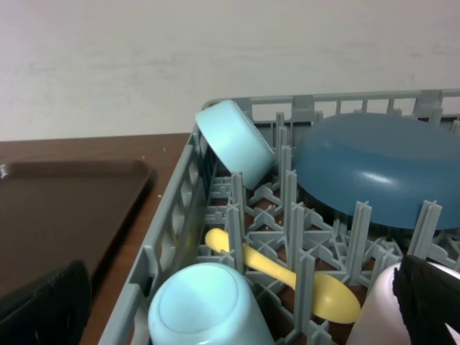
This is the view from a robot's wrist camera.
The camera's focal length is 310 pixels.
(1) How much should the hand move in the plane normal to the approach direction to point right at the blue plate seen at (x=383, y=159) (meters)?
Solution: right by 0.135, then down by 0.038
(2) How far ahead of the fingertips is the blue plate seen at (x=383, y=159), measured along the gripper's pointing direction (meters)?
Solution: 0.195
